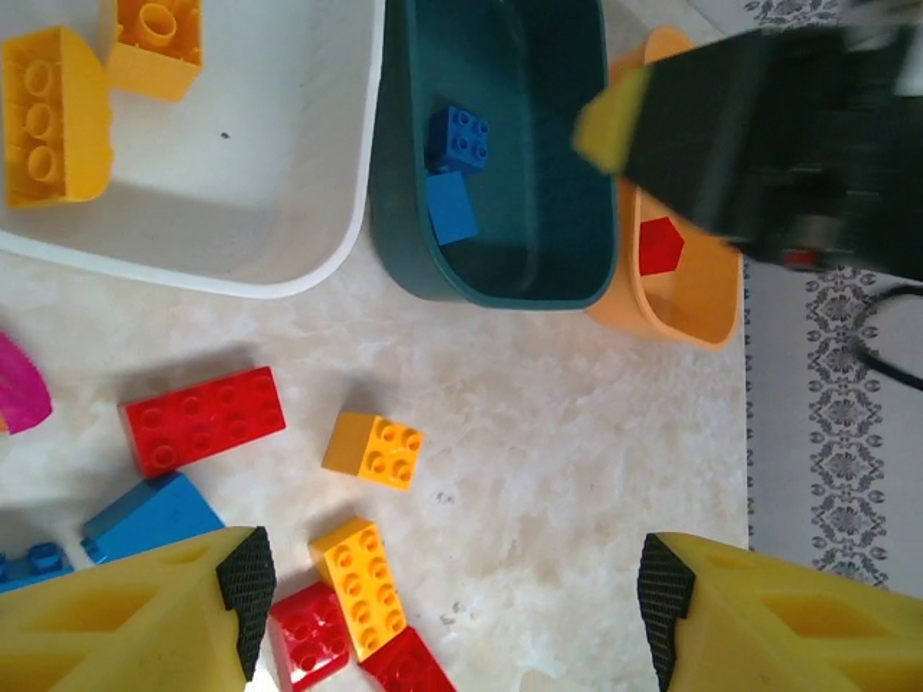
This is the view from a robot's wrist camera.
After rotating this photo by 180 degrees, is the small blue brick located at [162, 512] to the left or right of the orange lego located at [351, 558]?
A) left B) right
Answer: B)
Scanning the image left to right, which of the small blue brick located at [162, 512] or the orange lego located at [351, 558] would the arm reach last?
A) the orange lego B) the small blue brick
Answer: A)
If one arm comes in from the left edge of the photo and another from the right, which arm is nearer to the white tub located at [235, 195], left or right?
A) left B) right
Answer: A)
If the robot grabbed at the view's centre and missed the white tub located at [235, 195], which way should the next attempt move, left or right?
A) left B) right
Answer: A)
